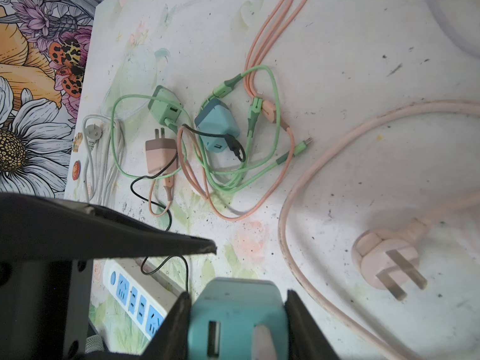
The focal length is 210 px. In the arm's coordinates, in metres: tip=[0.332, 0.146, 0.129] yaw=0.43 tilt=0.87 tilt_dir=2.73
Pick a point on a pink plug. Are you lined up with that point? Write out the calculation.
Pink plug: at (386, 259)
Spot straight below the gripper: (236, 303)
Offset right in the picture ≈ 0.052 m
Offset up in the picture ≈ 0.010 m
Picture right, in the arm's axes = (cos(yaw), sin(yaw)) = (cos(0.43), sin(0.43)) = (0.909, 0.417)
Picture up, in the arm's axes = (-sin(yaw), cos(yaw)) = (-0.417, 0.909)
Move = offset right × picture right + offset up × picture up = 0.052 × (0.909, 0.417) + 0.010 × (-0.417, 0.909) = (0.043, 0.031) m
New position = tip + move = (0.332, 0.146) + (0.043, 0.031) = (0.375, 0.177) m
Length of the move = √(0.043² + 0.031²) = 0.053 m
Lined up (within 0.02 m)? 0.053 ≥ 0.02, so no
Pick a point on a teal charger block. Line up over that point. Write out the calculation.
Teal charger block: at (236, 319)
Spot straight below the gripper: (236, 303)
Offset right in the picture ≈ 0.012 m
Offset up in the picture ≈ 0.002 m
Picture right, in the arm's axes = (cos(yaw), sin(yaw)) = (cos(0.43), sin(0.43)) = (0.909, 0.417)
Picture up, in the arm's axes = (-sin(yaw), cos(yaw)) = (-0.417, 0.909)
Move = offset right × picture right + offset up × picture up = 0.012 × (0.909, 0.417) + 0.002 × (-0.417, 0.909) = (0.010, 0.007) m
New position = tip + move = (0.332, 0.146) + (0.010, 0.007) = (0.342, 0.153) m
Length of the move = √(0.010² + 0.007²) = 0.012 m
Lined up before moving (within 0.02 m)? 0.012 < 0.02, so yes
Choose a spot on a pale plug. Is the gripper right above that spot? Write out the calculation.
Pale plug: at (264, 341)
Spot straight below the gripper: (236, 303)
Offset right in the picture ≈ 0.024 m
Offset up in the picture ≈ -0.001 m
Picture right, in the arm's axes = (cos(yaw), sin(yaw)) = (cos(0.43), sin(0.43)) = (0.909, 0.417)
Picture up, in the arm's axes = (-sin(yaw), cos(yaw)) = (-0.417, 0.909)
Move = offset right × picture right + offset up × picture up = 0.024 × (0.909, 0.417) + (-0.001) × (-0.417, 0.909) = (0.022, 0.009) m
New position = tip + move = (0.332, 0.146) + (0.022, 0.009) = (0.354, 0.155) m
Length of the move = √(0.022² + 0.009²) = 0.024 m
Lined up (within 0.02 m)? 0.024 ≥ 0.02, so no
